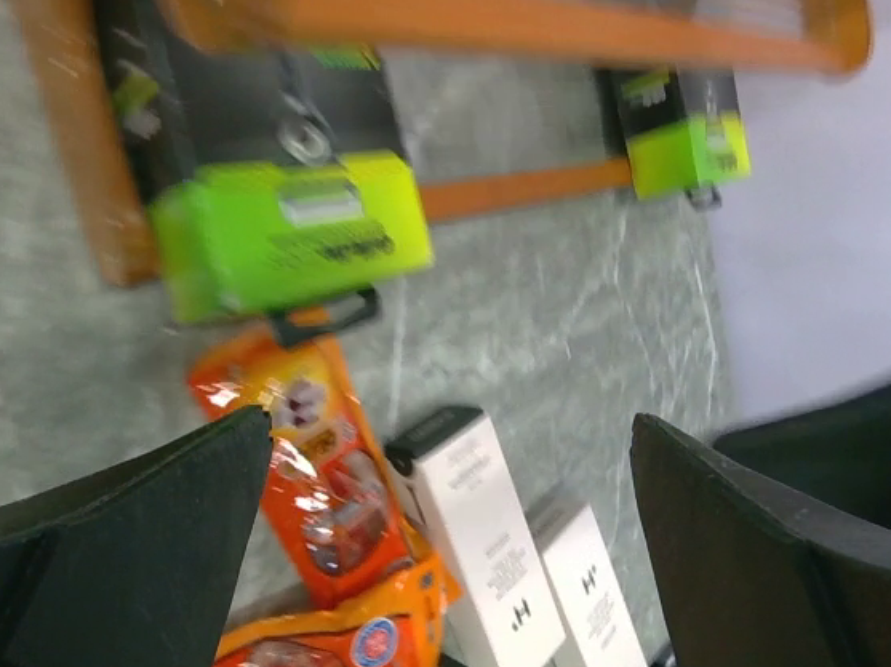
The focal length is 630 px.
jaws left of the packet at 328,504? (Y/N)
Answer:
N
would the gripper's fingertips end up short of the white box at 453,480 after going 17 centimeters forward? (Y/N)
Answer:
N
